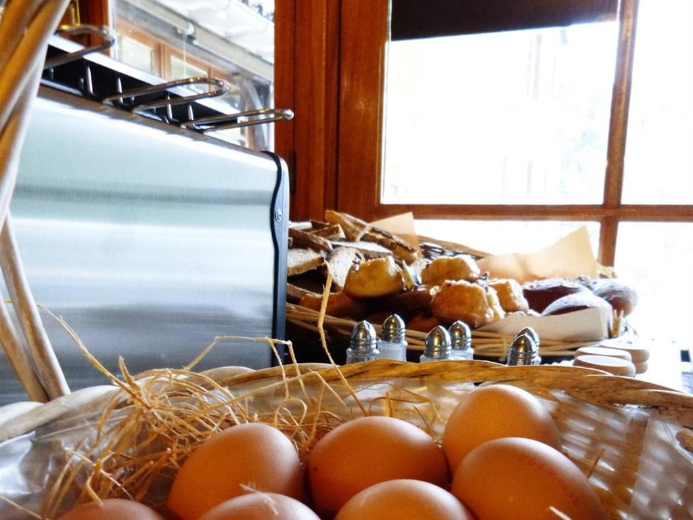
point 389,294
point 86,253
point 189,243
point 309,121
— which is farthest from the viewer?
point 309,121

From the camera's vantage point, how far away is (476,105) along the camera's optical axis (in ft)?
5.00

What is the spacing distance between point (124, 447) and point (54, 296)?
13 cm

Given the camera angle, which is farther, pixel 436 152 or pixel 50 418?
pixel 436 152

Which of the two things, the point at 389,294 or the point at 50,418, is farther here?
the point at 389,294

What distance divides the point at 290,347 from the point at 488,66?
142 centimetres

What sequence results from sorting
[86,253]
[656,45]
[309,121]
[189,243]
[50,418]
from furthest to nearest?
[309,121] → [656,45] → [189,243] → [86,253] → [50,418]

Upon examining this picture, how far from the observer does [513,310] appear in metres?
0.80

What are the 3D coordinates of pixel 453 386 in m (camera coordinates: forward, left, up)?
(0.33, -0.07, -0.09)

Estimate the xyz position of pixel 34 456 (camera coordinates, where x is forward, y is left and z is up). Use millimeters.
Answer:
(238, 152, -95)

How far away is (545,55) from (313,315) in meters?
1.18

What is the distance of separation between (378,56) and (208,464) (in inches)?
58.3

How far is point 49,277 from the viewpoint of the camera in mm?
338

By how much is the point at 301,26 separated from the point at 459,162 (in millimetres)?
659

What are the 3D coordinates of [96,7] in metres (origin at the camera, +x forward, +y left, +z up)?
(1.76, 0.90, 0.90)

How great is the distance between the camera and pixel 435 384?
0.33 meters

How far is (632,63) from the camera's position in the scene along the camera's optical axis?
133 cm

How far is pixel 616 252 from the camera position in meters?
1.40

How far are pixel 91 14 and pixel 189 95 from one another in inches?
68.1

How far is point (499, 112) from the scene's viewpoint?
4.95 ft

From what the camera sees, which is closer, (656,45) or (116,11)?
(656,45)

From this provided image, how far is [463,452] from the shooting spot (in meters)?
0.28

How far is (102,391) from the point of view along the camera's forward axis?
10.7 inches
